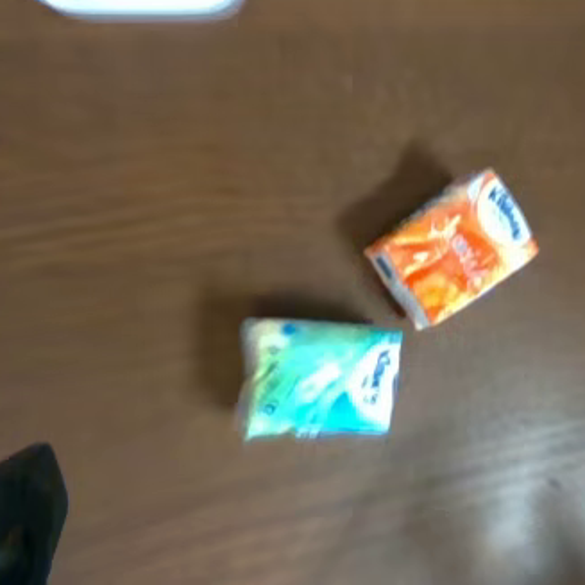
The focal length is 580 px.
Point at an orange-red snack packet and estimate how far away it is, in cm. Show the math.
Location: (462, 245)
Edge pixels: (393, 292), (516, 205)
Span in pixels = sqrt((516 - 393)^2 + (292 - 205)^2) = 151 px
Physical span ≈ 7.6 cm
Depth = focal length * physical span / span in pixels = 580 * 7.6 / 151 = 29.2 cm
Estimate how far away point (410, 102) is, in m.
0.32
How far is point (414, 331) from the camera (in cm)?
31.1
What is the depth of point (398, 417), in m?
0.31
